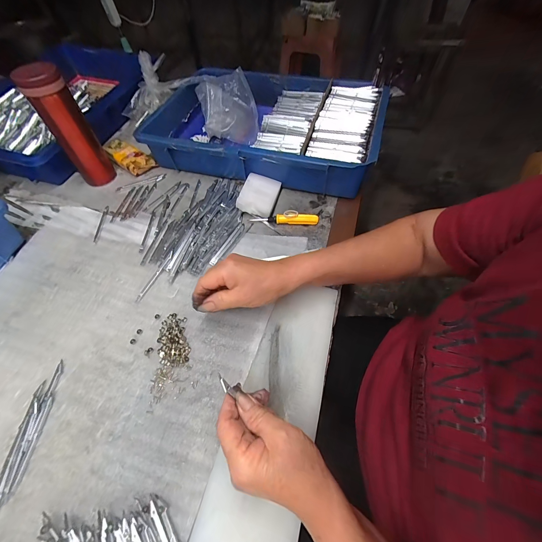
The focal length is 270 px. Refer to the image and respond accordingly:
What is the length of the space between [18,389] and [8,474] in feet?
0.294

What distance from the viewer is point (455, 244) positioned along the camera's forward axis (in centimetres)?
27.2

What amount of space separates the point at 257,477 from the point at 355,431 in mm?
215

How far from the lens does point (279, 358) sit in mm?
328

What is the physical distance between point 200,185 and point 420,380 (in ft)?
1.513

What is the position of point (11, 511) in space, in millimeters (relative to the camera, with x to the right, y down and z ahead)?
(-253, 234, 264)

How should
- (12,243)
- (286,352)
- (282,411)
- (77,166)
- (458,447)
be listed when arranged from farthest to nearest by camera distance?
1. (77,166)
2. (12,243)
3. (286,352)
4. (282,411)
5. (458,447)

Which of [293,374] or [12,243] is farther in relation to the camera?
[12,243]

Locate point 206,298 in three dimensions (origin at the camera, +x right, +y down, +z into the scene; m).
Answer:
(-0.074, 0.031, 0.308)

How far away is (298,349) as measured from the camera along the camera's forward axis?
13.11 inches

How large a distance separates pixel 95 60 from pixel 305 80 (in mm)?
541

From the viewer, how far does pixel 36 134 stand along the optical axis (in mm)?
485

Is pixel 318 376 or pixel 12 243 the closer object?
pixel 318 376

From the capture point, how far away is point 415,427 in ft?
0.851

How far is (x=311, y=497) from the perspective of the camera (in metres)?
0.198

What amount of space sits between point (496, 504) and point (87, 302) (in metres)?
0.473

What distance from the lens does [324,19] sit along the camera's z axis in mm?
1191

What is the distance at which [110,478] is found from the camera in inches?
10.85

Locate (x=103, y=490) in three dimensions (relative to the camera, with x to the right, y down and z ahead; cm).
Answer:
(-16.8, 22.0, 27.1)

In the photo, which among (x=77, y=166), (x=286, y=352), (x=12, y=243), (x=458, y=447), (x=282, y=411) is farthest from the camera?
(x=77, y=166)

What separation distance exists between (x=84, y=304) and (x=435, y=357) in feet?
1.449

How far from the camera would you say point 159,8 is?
1.388 meters

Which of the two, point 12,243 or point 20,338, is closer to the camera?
point 20,338
